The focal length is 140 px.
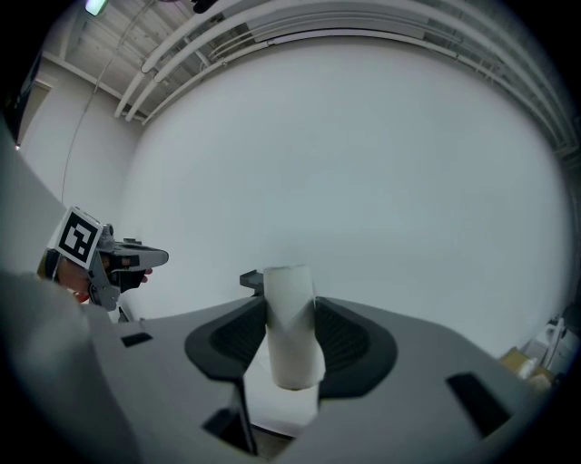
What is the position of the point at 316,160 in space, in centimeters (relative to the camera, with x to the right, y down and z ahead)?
(7.5, -20.1, 37.5)

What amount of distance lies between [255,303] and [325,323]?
0.180 ft

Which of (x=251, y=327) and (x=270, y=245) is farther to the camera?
(x=270, y=245)

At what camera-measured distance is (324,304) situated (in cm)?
9.1

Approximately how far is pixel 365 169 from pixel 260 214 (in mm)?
329

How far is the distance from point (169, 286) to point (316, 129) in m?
0.939

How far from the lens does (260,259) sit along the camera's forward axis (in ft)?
1.301

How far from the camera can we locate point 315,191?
14.53 inches

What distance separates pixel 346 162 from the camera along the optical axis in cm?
35.2

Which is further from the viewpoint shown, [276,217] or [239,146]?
[239,146]

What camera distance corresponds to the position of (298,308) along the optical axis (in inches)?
3.91

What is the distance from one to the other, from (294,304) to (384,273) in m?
0.317

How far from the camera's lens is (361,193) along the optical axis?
1.099 feet

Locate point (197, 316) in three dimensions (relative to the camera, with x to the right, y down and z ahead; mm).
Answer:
(-54, 51, 62)

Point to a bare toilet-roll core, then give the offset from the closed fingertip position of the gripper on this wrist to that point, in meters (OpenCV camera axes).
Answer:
(291, 326), offset (0.008, 0.027, -0.009)

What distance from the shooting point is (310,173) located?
377mm

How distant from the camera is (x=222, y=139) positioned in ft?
1.618

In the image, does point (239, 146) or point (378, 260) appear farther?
point (239, 146)
